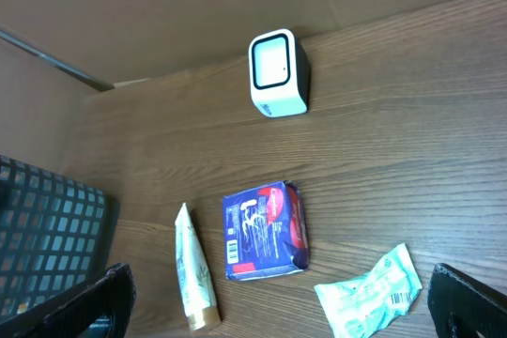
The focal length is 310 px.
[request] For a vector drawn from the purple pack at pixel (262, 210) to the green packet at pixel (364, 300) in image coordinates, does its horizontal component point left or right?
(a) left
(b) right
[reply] (b)
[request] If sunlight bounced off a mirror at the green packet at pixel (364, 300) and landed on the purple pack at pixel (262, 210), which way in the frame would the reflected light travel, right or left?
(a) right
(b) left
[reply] (b)
